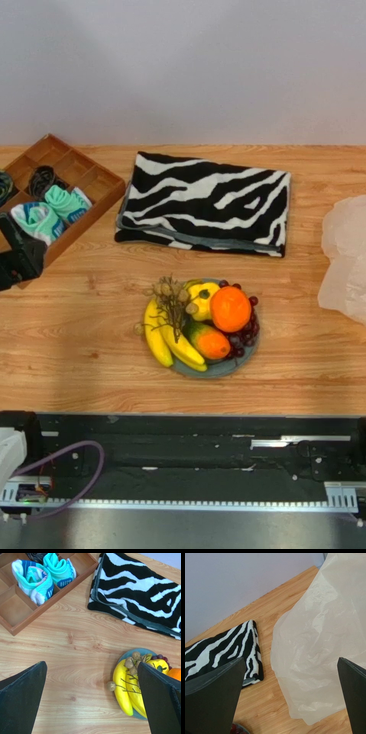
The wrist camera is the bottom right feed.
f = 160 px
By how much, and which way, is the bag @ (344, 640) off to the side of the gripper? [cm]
Lining my fingers up with the bag @ (344, 640) takes a sideways move of 9.3cm to the right.

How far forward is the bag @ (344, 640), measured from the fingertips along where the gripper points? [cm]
Moving straight along its axis, the tool tip reaches the level of the bag @ (344, 640) after 10.2cm.

